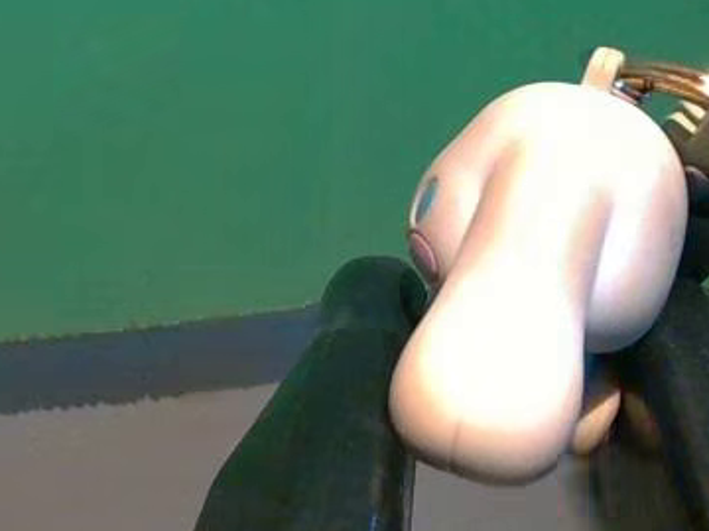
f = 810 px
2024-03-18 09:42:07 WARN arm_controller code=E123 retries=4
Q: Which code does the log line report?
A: E123
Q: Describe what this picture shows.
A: A pale, smooth keychain figure with a long drooping ear-like part and a metal ring is seen close up by dark gripper fingers, in front of a green surface with a grey area below.
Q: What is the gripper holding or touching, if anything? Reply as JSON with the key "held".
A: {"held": "pale keychain figure"}
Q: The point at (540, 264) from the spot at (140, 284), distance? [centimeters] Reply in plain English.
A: Straight-line distance, the point at (540, 264) to the spot at (140, 284): 26.5 centimeters.
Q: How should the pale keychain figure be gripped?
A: Hold it gently but firmly around its rounded body, without pulling on the metal ring.
